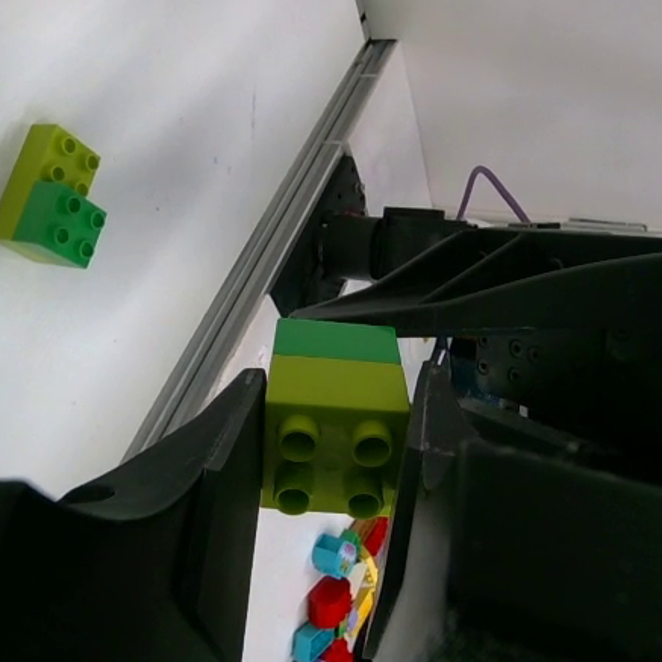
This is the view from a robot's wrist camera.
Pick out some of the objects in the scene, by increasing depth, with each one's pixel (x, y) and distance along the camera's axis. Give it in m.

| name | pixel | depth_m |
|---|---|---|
| blue toy block | [334, 556] | 0.694 |
| red toy block | [331, 602] | 0.696 |

